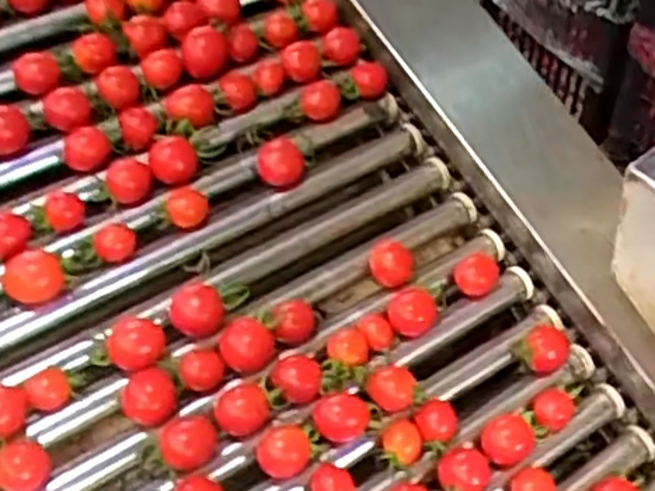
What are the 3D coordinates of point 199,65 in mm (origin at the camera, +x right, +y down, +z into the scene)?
(-85, -119, 587)

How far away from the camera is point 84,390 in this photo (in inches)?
19.15

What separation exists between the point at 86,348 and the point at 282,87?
0.218 m

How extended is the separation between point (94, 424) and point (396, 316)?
184 mm

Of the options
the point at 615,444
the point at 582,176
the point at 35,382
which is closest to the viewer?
the point at 35,382

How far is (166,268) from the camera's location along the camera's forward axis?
1.734 ft

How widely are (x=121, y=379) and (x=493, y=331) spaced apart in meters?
0.237

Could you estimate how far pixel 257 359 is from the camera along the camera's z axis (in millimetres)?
506

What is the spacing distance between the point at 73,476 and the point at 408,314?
210mm

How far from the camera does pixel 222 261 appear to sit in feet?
1.771

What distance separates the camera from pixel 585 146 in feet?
2.012

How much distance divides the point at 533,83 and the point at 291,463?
12.89 inches

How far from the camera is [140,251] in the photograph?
20.79 inches

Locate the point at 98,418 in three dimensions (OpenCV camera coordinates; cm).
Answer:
(-12.6, 9.5, 48.9)

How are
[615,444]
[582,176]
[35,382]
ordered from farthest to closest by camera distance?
[582,176] → [615,444] → [35,382]

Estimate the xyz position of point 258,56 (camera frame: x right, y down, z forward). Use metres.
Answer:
(-0.047, -0.129, 0.607)

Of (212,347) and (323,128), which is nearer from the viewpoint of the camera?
(212,347)

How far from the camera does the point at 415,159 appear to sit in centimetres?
60.9

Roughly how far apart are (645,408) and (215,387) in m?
0.272

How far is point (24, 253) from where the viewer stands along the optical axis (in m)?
0.501

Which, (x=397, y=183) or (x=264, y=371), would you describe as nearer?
(x=264, y=371)

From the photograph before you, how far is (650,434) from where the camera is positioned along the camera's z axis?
1.822ft

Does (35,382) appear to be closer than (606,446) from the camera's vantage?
Yes
